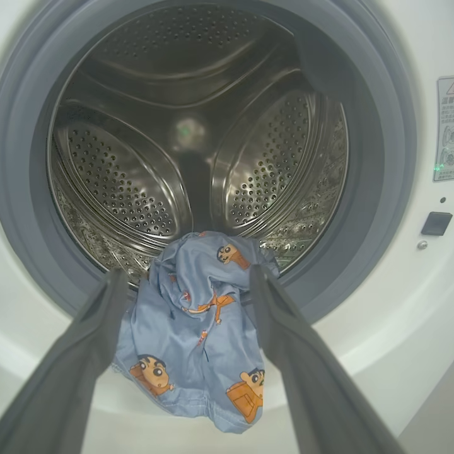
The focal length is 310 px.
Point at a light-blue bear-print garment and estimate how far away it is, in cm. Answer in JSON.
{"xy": [186, 354], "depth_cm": 27.9}
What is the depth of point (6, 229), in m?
0.231
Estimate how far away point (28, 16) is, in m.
0.173
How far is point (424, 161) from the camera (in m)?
0.238
